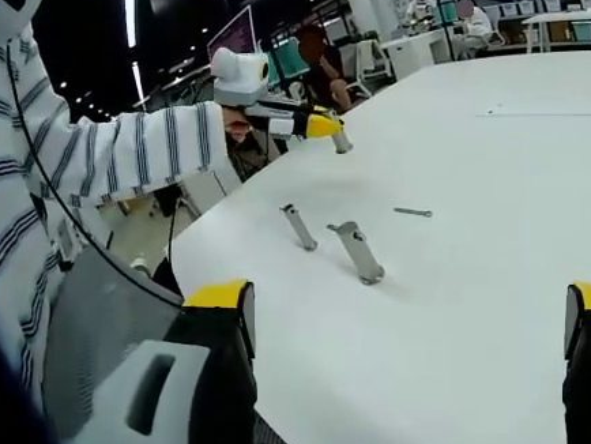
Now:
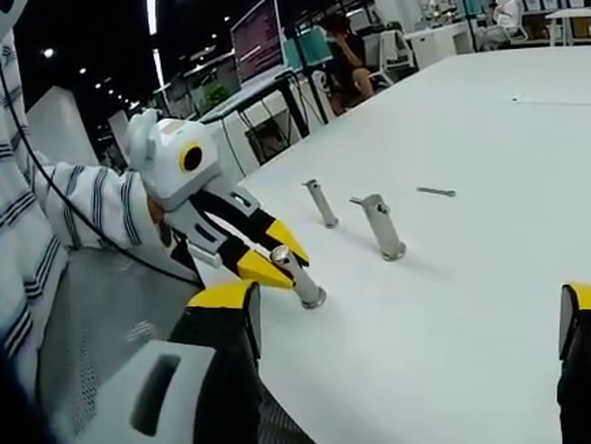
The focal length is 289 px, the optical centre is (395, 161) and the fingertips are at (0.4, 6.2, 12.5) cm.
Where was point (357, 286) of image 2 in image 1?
[336, 312]
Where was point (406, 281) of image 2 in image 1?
[386, 305]
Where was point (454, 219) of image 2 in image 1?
[432, 240]
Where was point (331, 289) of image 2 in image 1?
[310, 315]
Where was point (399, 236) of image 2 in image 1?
[377, 260]
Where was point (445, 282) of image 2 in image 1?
[426, 305]
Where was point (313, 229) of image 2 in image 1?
[292, 252]
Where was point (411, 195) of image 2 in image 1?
[389, 216]
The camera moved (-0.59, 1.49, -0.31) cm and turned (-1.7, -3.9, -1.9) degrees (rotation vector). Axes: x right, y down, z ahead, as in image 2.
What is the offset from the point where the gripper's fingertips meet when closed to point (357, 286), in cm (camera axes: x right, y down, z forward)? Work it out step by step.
In image 1: (336, 312)
Lens distortion: too large to triangulate
Estimated depth ≈ 24.5 cm
Right of the camera ≈ -3.5 cm
Down from the camera ≈ 11.5 cm
Offset = (right, down, depth) − fingertips = (-3.5, 11.5, 24.5) − (0.4, 6.2, 12.5) = (-3.9, 5.3, 12.0) cm
If I closed now, would that point be between the fingertips? no
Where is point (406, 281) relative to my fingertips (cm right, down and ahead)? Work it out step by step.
In image 1: (386, 305)
Lens distortion: too large to triangulate
Estimated depth ≈ 23.5 cm
Right of the camera ≈ 0.9 cm
Down from the camera ≈ 10.4 cm
Offset = (right, down, depth) − fingertips = (0.9, 10.4, 23.5) − (0.4, 6.2, 12.5) = (0.5, 4.2, 11.0) cm
If I closed now, would that point be between the fingertips? no
